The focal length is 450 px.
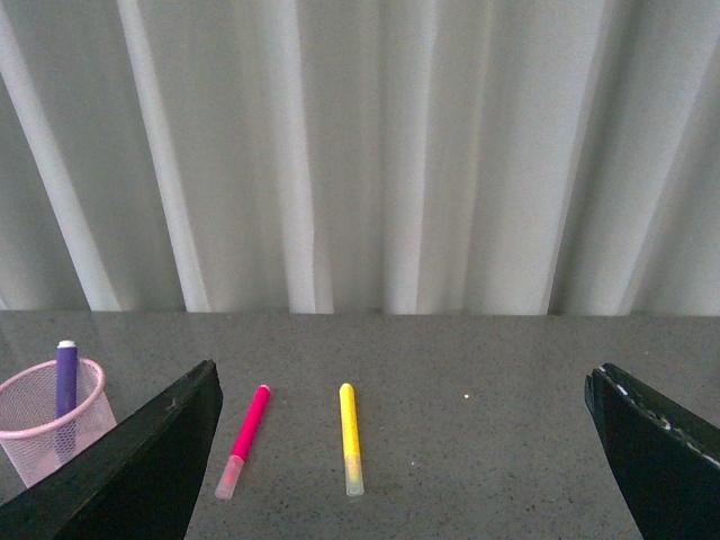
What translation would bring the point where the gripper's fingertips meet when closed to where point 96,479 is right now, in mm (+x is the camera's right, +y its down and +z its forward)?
(-46, 7, -36)

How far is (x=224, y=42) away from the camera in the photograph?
501 millimetres

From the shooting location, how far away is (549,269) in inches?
23.63

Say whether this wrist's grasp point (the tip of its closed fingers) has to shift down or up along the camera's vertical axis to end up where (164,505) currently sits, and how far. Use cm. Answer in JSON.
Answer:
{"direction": "down", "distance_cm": 1.8}

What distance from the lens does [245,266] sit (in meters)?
0.65

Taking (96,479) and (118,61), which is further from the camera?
(118,61)

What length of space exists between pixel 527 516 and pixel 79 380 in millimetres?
405

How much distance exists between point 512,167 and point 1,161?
2.150 feet

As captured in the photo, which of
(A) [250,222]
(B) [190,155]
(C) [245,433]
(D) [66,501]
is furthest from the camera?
(A) [250,222]

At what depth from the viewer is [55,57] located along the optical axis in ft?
1.62

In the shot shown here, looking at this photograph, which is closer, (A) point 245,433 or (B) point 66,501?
(B) point 66,501

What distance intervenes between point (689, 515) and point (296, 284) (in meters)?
0.58

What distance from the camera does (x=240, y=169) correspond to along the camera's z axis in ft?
1.91

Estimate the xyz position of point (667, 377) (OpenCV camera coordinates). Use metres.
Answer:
(0.360, 0.119, 0.519)

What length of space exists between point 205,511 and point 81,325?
1.271 feet

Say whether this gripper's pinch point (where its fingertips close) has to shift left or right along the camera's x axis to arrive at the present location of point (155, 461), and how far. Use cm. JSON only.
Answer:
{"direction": "left", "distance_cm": 4.3}

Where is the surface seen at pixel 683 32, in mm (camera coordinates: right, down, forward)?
(333, -252, 459)

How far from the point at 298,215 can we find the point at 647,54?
0.43m

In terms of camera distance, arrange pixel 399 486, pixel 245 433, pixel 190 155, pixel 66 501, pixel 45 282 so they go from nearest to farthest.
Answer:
pixel 66 501
pixel 399 486
pixel 245 433
pixel 190 155
pixel 45 282

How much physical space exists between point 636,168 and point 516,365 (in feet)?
0.91

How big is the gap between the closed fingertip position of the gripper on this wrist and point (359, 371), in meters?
0.44

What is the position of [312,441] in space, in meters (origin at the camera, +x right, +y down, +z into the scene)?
(-0.048, 0.164, 0.442)

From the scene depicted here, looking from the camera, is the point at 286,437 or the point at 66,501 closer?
the point at 66,501

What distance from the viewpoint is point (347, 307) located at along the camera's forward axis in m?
0.68

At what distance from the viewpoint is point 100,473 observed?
0.217 ft

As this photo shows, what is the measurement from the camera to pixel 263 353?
56.9 centimetres

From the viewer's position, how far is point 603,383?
0.09m
